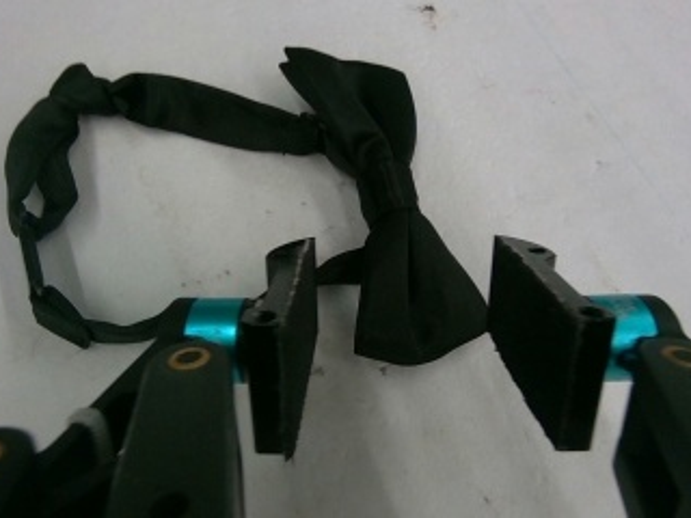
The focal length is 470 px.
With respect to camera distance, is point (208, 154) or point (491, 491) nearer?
point (491, 491)

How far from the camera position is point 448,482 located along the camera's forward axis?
0.391 feet

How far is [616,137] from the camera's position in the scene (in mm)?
167

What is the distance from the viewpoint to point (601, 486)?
0.401 ft

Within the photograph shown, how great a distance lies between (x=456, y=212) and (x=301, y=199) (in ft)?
0.162

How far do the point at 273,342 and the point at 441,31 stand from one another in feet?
0.501

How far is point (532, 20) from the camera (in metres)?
0.185

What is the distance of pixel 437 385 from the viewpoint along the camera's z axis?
128 millimetres

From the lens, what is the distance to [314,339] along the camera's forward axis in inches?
3.83

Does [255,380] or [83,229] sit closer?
[255,380]

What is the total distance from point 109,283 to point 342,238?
0.219 ft

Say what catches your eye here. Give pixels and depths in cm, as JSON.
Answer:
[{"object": "bow", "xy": [417, 292], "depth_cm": 12.5}]

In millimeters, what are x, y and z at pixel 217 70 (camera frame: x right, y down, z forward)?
(-43, -64, 159)

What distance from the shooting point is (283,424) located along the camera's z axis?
7.4 cm

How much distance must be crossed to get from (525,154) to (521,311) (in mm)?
91

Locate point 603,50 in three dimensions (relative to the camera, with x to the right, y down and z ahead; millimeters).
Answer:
(103, -83, 183)

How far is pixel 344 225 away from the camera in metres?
0.144
